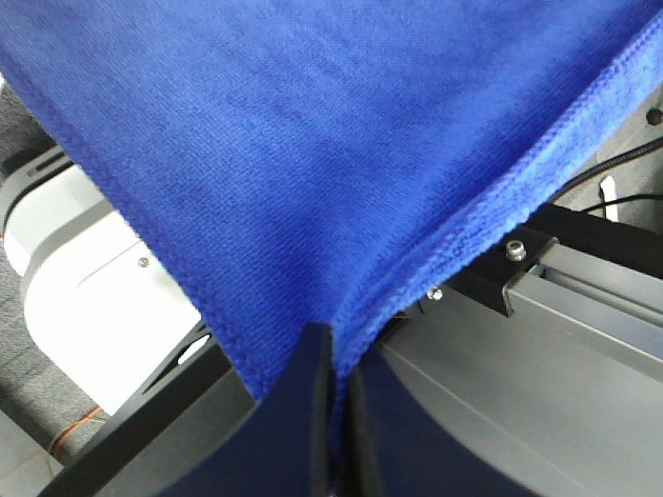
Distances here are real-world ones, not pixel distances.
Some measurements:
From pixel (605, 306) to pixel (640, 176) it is 213.6 cm.
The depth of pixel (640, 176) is 205.3 cm.
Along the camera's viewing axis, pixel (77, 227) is 43.6 cm out.
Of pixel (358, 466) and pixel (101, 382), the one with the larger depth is pixel (101, 382).
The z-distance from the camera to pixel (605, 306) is 24.2 cm.
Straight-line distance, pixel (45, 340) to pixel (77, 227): 9.6 cm.
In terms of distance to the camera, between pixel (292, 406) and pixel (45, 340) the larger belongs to pixel (45, 340).
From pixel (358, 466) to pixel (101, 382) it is 45.8 cm.
